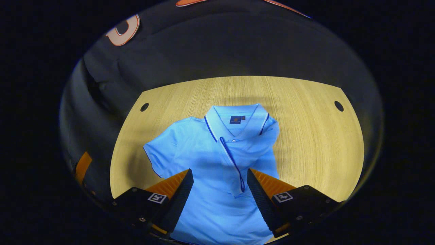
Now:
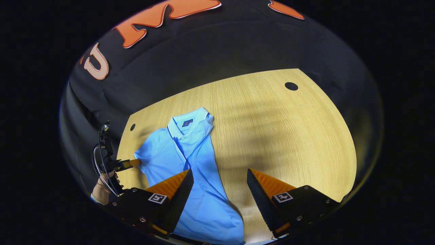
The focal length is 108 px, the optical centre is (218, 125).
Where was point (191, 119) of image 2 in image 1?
[243, 116]
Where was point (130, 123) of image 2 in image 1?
[142, 101]
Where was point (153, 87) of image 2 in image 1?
[187, 62]
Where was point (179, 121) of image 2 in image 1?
[224, 115]
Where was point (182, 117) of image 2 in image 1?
[228, 110]
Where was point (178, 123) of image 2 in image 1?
[223, 117]
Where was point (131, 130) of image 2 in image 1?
[142, 110]
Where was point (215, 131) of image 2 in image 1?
[279, 140]
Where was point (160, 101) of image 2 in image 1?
[189, 81]
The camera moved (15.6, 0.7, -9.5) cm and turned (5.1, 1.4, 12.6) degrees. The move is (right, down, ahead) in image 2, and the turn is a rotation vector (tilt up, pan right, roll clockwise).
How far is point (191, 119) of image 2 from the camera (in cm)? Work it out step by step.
Match in image 1: (243, 116)
Lens distortion: small
Corrected for the turn = (243, 116) rotated by (-5.1, -1.4, -12.6) degrees = (239, 121)
Shift in x = 239 - 191 = 48 px
Pixels from centre = 239 - 218 = 21 px
Depth = (focal length × move right - pixels from centre × move ahead) / shift = (108 × 15.6 - 21 × (-9.5)) / 48 = (1684.8 - (-199.5)) / 48 = 1884.3 / 48 = 39.3 cm
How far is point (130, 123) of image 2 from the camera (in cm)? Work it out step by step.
Match in image 1: (142, 101)
Lens distortion: too large to triangulate
Depth by eye ≈ 58.7 cm
